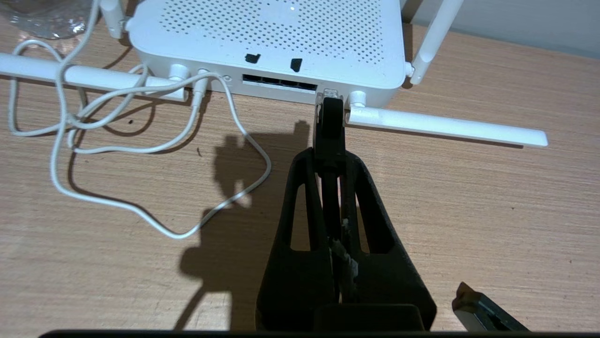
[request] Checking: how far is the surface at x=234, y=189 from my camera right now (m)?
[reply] approx. 0.212 m
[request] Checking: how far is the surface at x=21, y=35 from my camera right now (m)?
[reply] approx. 0.227 m
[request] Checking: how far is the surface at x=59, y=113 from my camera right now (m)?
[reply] approx. 0.215 m
